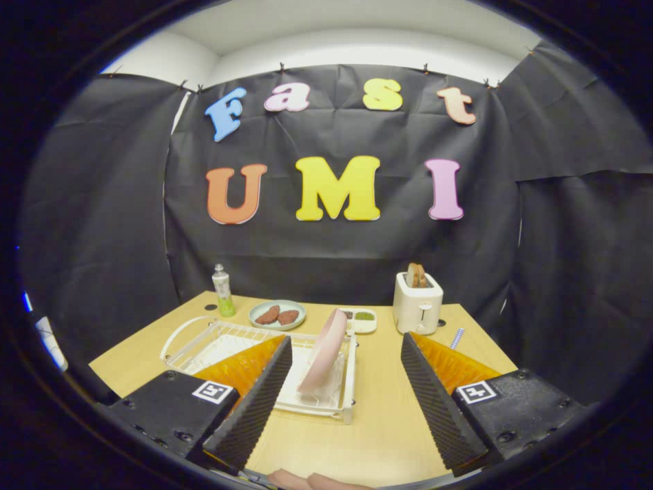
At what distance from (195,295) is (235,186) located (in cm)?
65.3

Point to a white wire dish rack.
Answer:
(226, 342)

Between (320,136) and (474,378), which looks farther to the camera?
(320,136)

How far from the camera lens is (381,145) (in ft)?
2.658

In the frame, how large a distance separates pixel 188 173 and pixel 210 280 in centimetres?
62.2

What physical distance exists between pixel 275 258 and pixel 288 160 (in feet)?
1.555

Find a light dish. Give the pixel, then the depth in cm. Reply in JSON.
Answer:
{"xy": [277, 315], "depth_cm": 70.6}

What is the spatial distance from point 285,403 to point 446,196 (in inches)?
37.64

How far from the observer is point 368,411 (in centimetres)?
30.0

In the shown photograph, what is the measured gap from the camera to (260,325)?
63.2 cm

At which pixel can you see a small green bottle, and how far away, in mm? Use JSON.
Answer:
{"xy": [222, 291], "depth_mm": 689}

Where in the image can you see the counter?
[378,424]

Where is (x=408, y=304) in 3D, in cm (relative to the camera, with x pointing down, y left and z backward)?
(19.1, -22.9, -57.4)

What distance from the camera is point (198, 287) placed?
98.0cm

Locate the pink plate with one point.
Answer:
[323,352]

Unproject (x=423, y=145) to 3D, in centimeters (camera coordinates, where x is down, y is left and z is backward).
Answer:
(-49.1, -40.0, -78.8)

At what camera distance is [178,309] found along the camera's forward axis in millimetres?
696

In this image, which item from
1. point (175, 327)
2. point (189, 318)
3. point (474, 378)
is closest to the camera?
point (474, 378)

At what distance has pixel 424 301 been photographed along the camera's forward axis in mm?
554

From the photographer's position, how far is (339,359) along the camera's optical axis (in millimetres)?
470

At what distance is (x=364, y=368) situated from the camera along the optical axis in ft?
1.487

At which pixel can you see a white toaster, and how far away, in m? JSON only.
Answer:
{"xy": [417, 304], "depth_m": 0.562}

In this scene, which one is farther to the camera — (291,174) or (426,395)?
(291,174)
